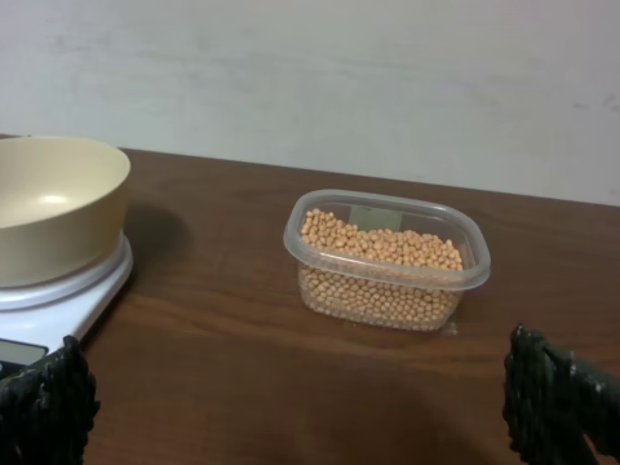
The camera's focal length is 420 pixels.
### Quick check: how far is the surface at (379,113) from the surface at (213,397)?
a) 22 centimetres
b) 43 centimetres
b

### Taking depth into account, what's the distance between the surface at (198,184) and the surface at (278,345)?
a) 30 centimetres
b) 10 centimetres
c) 18 centimetres
a

### What distance is the surface at (379,113) from the camera at?
a) 89 centimetres
b) 139 centimetres
c) 58 centimetres
d) 37 centimetres
c

